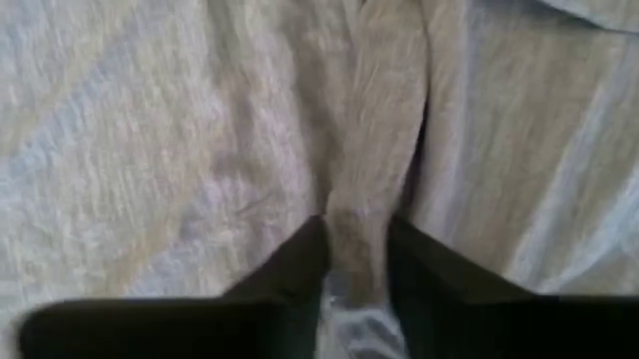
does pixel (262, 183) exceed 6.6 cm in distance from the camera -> Yep.
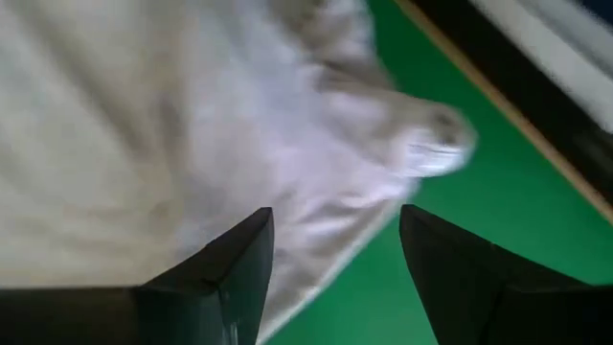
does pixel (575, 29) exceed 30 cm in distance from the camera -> Nope.
